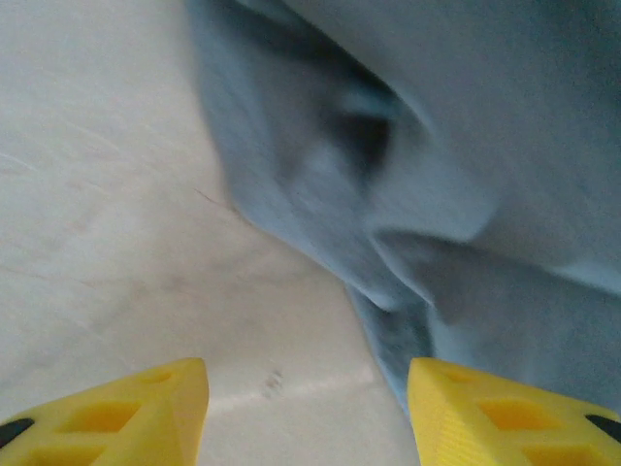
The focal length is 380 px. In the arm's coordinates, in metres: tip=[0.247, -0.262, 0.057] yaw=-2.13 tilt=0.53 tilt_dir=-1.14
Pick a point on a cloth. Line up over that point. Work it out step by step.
Cloth: at (428, 146)
Going straight down, the gripper lands at: (272, 336)
Gap right in the image ~ 0.043 m
Gap up in the image ~ 0.062 m
Image right, in the arm's axes = (cos(yaw), sin(yaw)) = (cos(-2.13), sin(-2.13)) = (-0.531, -0.848)
Image up, in the arm's axes = (-sin(yaw), cos(yaw)) = (0.848, -0.531)
Move = gap right * image right + gap up * image up = 0.043 * (-0.531, -0.848) + 0.062 * (0.848, -0.531) = (0.030, -0.069) m
Goal = tip + move = (0.247, -0.262) + (0.030, -0.069) = (0.277, -0.331) m
Length of the move = sqrt(0.030**2 + (-0.069)**2) = 0.075 m
Lined up before the move (within 0.02 m)? 0.075 >= 0.02, so no
